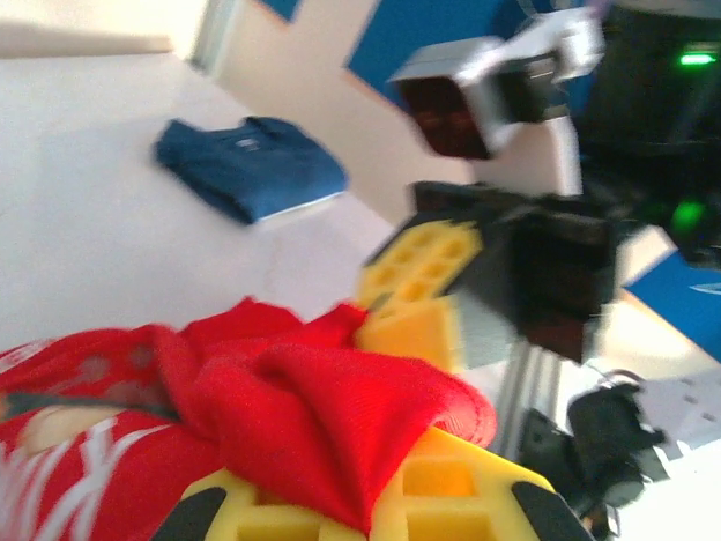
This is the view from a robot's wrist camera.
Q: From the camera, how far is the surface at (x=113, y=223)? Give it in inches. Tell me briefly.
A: 17.5 inches.
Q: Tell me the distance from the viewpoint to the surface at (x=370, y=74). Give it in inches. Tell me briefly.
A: Estimated at 27.3 inches.
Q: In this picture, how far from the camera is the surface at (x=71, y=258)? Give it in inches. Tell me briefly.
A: Approximately 15.5 inches.
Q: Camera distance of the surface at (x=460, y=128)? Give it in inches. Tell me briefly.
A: About 7.0 inches.
